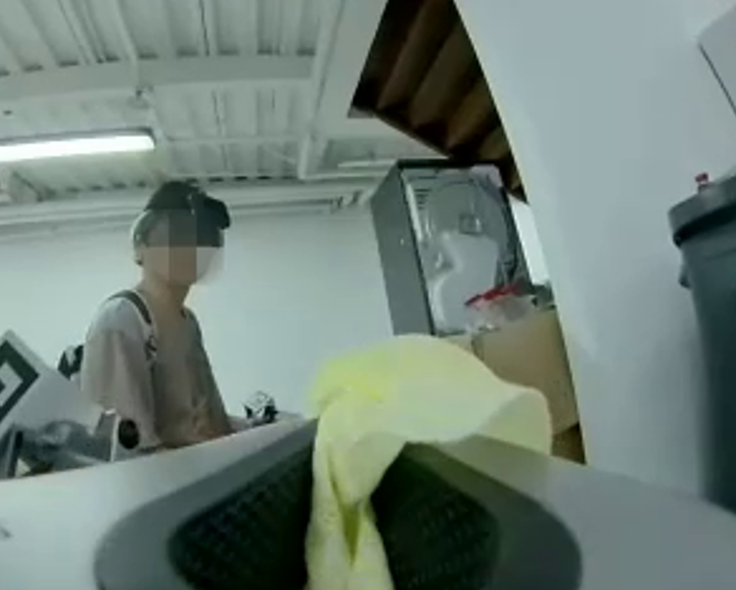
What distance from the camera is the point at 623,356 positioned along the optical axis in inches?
28.94

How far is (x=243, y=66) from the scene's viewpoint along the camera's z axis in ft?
5.990

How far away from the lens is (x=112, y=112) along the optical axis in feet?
6.674

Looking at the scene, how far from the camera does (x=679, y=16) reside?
1105mm

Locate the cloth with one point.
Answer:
(361, 515)

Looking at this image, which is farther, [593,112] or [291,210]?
[291,210]

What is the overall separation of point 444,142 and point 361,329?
1.747 metres

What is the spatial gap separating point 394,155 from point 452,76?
111.3 cm

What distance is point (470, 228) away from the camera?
65.74 inches

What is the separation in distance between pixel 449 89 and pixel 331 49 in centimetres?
76.3

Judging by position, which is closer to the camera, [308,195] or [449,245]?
[449,245]

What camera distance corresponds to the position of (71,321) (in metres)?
2.861

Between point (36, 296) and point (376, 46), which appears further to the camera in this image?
point (36, 296)

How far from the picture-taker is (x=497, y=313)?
1.203m

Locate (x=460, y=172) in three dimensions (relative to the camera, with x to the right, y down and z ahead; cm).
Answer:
(44.2, -57.4, 171.7)

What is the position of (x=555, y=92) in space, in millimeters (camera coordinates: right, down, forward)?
(487, -504, 828)

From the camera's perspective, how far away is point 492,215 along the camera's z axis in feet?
5.584

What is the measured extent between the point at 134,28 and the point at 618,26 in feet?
7.220
